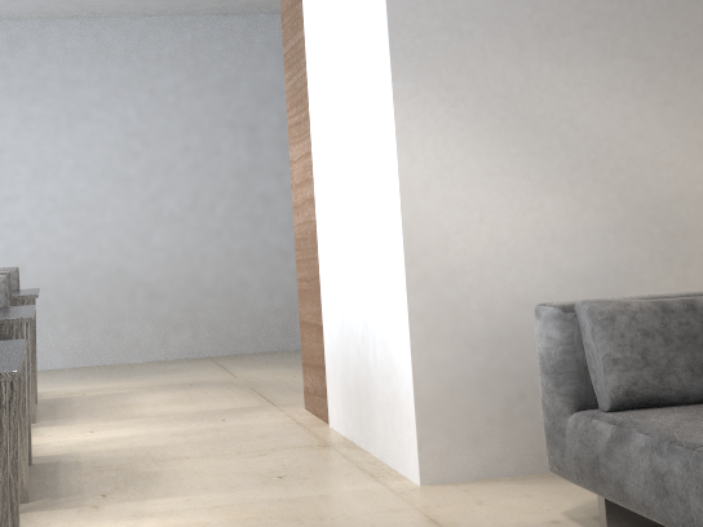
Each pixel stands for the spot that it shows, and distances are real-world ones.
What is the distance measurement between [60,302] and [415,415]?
15.4 feet

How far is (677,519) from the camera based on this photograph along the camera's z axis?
2.80 metres

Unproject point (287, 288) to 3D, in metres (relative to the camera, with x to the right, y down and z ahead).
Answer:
(-0.47, 0.18, 8.50)

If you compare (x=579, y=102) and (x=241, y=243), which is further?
(x=241, y=243)

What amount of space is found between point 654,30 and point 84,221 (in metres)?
4.97

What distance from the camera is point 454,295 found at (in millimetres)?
4022

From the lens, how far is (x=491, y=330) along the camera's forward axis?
406 centimetres

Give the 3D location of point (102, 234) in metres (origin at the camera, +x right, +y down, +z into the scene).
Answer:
(-1.78, -0.20, 8.15)

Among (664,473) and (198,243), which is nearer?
(664,473)

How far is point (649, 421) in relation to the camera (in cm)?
304

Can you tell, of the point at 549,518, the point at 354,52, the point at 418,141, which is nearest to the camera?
the point at 549,518

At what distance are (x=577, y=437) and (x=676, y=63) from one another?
1640mm

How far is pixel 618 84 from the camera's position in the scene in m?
4.17

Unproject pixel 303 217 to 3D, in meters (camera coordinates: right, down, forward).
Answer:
(-0.23, -0.22, 5.51)

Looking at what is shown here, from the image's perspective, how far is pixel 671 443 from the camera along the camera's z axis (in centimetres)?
282

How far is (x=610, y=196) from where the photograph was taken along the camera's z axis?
13.7ft

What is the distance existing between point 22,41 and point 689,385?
238 inches

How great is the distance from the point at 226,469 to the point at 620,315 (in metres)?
1.78

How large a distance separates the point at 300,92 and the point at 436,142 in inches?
60.3

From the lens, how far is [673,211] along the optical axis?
4.23 metres

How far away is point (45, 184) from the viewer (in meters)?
8.04

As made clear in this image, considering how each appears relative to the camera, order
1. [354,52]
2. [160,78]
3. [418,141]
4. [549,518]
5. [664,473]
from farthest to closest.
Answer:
[160,78]
[354,52]
[418,141]
[549,518]
[664,473]

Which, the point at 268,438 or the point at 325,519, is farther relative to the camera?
the point at 268,438
